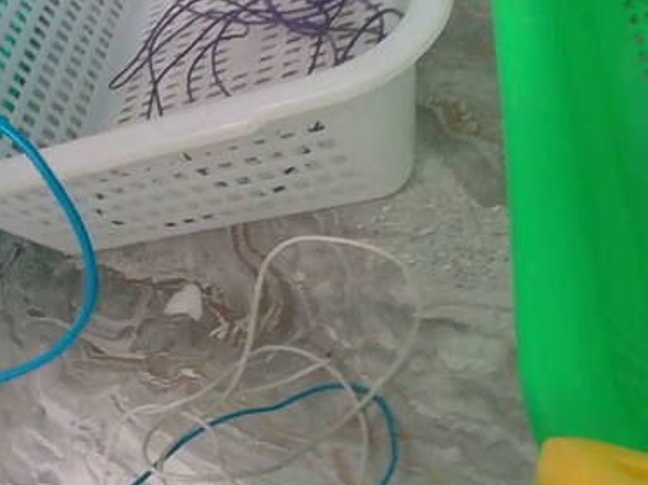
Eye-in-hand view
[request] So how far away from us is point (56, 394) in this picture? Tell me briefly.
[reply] Roughly 12.2 inches.
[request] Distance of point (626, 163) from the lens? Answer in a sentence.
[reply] It's roughly 10.4 inches from the lens.
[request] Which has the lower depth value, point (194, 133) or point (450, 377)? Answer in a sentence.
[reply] Point (194, 133) sits closer.
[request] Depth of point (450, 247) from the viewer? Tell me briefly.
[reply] 11.1 inches from the camera.
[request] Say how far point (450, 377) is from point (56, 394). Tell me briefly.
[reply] Roughly 7.2 inches in a straight line.
